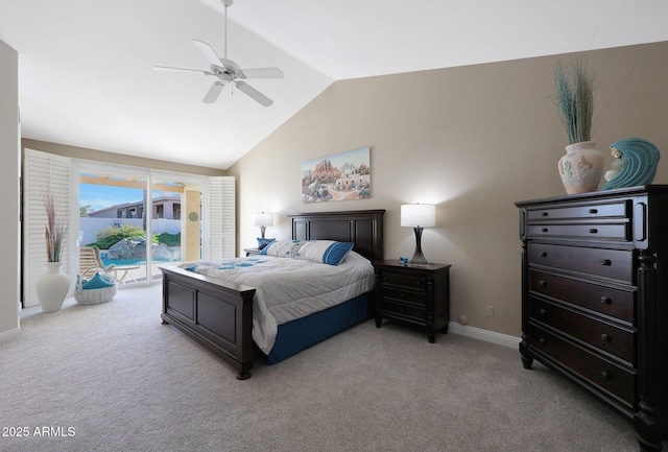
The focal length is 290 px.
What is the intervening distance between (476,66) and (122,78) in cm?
407

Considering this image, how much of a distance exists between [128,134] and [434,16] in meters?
4.68

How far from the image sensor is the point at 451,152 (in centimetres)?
320

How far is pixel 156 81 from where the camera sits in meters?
3.59

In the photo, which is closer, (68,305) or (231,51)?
(231,51)

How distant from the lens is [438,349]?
9.08ft

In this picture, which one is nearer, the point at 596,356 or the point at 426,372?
the point at 596,356

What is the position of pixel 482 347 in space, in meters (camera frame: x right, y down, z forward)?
(1.46, 1.19, 2.81)

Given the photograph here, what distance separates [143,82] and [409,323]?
4.27m

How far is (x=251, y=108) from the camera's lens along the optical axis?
450 cm

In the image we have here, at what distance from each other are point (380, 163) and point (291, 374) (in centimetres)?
272

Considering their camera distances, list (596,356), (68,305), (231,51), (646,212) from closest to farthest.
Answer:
(646,212)
(596,356)
(231,51)
(68,305)

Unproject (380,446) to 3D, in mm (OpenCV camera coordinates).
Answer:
(251, 1191, 1551)

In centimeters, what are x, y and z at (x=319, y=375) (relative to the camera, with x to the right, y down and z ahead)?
(-11, 118, 228)

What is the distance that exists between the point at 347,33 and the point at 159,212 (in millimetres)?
4934

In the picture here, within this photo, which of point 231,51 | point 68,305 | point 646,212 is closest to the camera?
point 646,212

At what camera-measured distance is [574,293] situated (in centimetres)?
185

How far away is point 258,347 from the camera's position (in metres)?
2.40

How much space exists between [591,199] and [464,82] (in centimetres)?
198

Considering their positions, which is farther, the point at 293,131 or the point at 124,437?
the point at 293,131

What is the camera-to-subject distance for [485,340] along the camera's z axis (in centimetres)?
296

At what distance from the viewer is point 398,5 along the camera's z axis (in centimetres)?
234

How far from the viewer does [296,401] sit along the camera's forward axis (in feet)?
6.35
